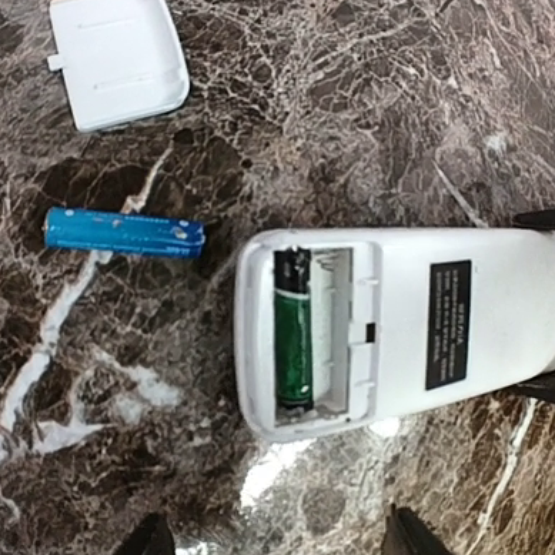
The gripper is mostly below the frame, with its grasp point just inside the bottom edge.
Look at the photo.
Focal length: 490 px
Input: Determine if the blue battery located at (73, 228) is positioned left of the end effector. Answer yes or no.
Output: Yes
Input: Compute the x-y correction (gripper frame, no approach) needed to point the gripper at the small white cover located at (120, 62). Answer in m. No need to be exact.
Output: 0.05 metres to the left, then 0.09 metres up
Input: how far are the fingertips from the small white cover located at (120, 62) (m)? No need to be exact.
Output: 0.13 metres
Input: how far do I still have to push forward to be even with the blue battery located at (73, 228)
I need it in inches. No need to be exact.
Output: 2 inches
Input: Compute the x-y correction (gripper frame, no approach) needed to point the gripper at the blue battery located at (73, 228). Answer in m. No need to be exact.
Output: 0.05 metres to the left, then 0.05 metres up
